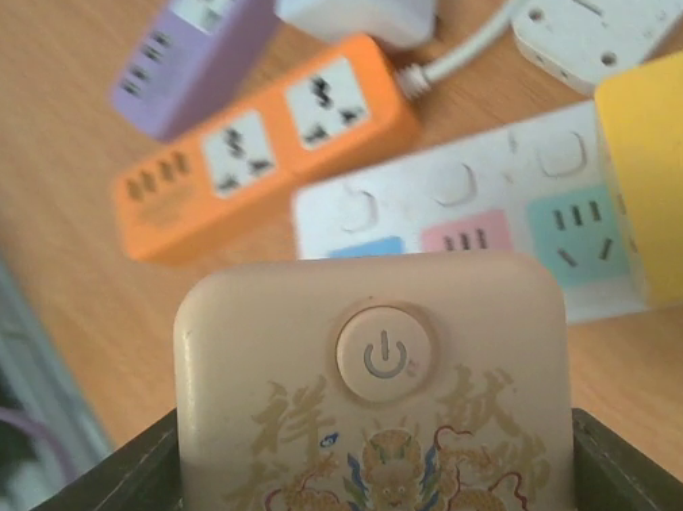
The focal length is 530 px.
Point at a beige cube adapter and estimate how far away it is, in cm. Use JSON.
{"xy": [373, 404], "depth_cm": 6.9}
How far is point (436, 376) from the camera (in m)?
0.070
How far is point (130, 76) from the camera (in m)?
0.285
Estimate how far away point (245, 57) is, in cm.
28.5
